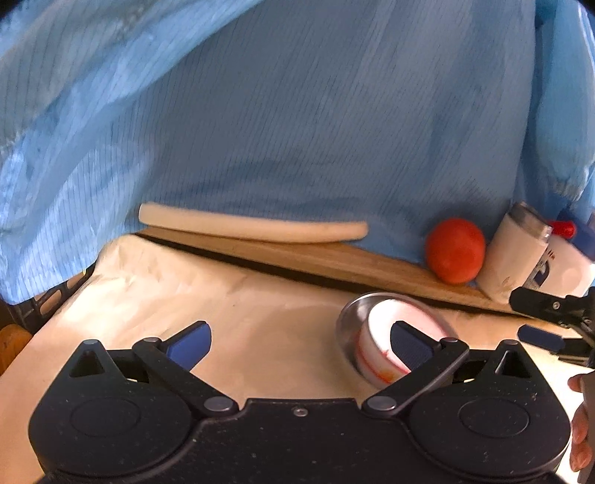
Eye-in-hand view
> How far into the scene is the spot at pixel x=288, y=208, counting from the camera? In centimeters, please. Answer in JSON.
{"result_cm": 30.1}
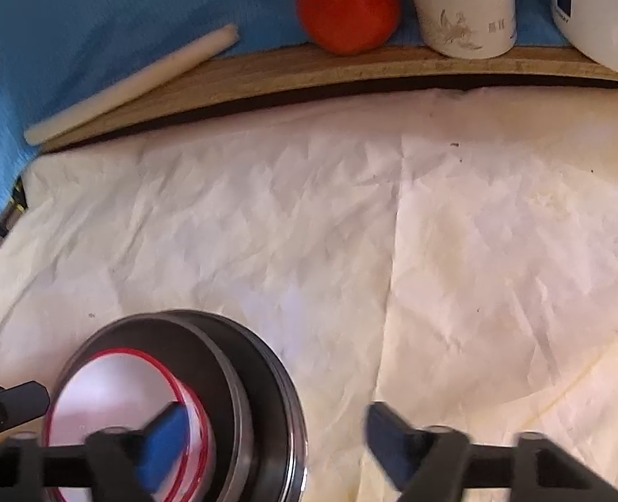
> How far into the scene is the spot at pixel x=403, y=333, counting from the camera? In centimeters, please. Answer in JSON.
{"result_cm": 22.2}
